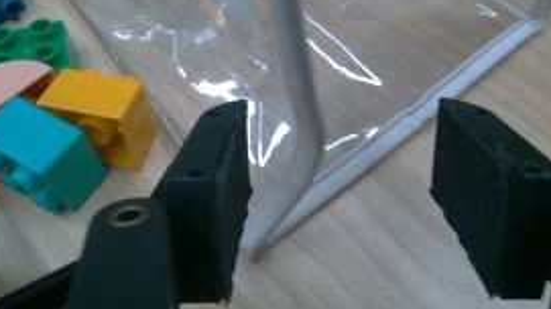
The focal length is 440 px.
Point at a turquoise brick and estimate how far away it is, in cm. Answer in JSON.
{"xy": [37, 149], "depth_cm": 14.8}
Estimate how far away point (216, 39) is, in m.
0.22
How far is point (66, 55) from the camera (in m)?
0.19
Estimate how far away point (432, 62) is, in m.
0.23
